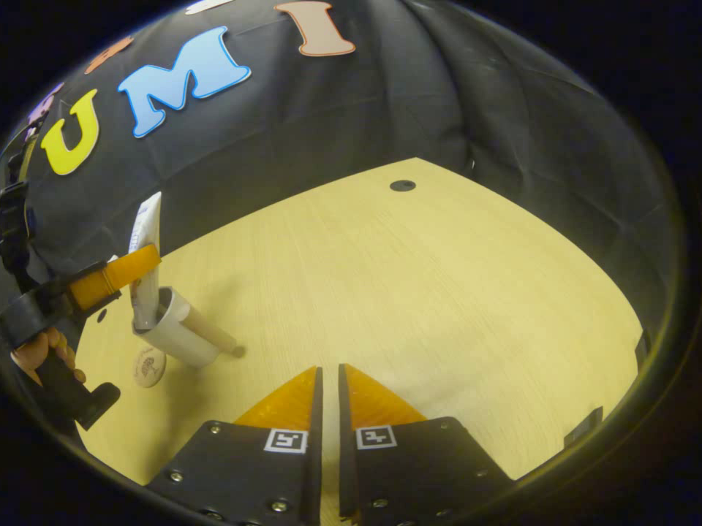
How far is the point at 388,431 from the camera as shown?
0.224 feet

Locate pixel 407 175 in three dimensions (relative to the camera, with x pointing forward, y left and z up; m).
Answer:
(0.510, -0.138, 0.233)

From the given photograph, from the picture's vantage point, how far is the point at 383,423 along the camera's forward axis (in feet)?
0.257

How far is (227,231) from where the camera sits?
1.639ft

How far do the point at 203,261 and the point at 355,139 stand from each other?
494 millimetres

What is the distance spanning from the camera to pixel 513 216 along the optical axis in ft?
1.077

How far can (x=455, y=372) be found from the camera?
0.184m

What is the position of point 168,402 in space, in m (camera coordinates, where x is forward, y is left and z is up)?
(0.185, 0.237, -0.215)

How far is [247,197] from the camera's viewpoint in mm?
529

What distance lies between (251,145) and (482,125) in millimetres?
610

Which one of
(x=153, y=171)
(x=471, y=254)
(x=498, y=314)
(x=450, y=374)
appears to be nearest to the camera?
(x=450, y=374)

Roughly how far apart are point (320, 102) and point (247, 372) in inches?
24.69

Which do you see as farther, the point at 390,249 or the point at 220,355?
the point at 390,249

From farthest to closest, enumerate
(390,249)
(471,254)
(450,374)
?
(390,249), (471,254), (450,374)

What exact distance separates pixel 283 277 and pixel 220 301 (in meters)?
0.114

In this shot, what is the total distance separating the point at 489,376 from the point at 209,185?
0.664 m

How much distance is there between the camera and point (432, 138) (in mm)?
573

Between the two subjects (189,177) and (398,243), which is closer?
(398,243)

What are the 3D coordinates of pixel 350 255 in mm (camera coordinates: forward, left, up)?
(339, 0, 13)

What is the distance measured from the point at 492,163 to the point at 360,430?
72.8cm

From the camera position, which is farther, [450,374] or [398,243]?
[398,243]

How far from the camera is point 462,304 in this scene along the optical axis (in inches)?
9.40

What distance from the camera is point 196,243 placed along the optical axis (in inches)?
19.67
